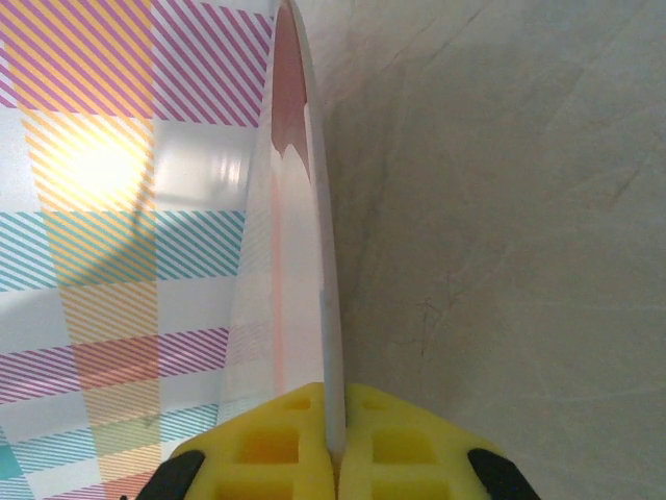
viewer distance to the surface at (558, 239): 10.3 centimeters
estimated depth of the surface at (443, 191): 14.0 centimeters
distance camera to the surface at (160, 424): 59.9 centimeters
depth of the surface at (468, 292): 13.3 centimeters
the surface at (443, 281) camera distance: 14.3 centimeters
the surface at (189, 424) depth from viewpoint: 62.3 centimeters
